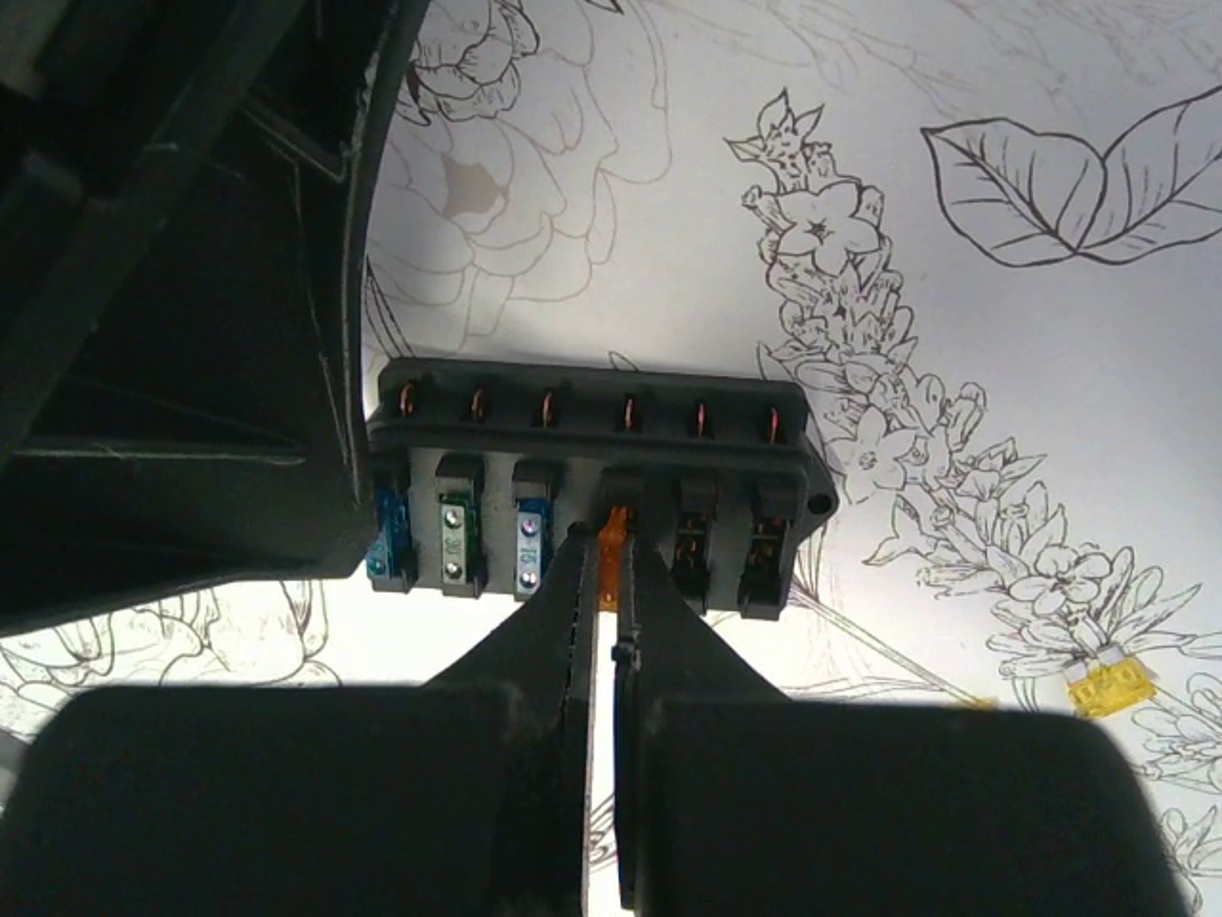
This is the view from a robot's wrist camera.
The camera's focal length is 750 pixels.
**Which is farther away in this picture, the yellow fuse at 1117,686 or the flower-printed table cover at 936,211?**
the yellow fuse

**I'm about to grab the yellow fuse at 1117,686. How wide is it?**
1.3cm

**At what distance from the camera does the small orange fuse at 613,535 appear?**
14.0cm

